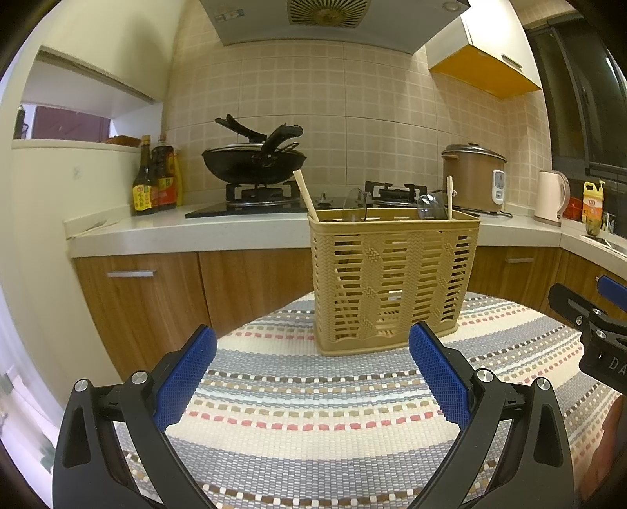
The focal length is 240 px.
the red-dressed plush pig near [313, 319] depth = No red-dressed plush pig in view.
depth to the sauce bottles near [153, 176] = 0.653 m.
